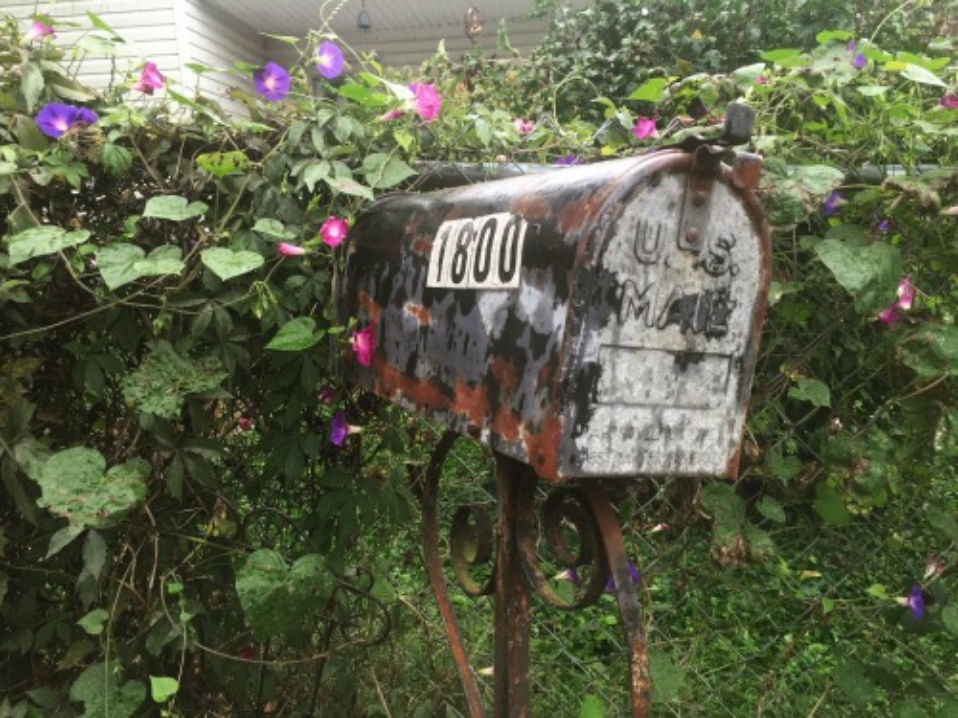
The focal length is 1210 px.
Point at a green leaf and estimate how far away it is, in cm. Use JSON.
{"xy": [91, 487], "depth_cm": 112.3}
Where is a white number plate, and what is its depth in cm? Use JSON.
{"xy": [478, 253], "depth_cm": 89.4}
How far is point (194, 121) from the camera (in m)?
1.207
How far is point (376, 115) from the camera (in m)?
1.221
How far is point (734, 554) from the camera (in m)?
1.193
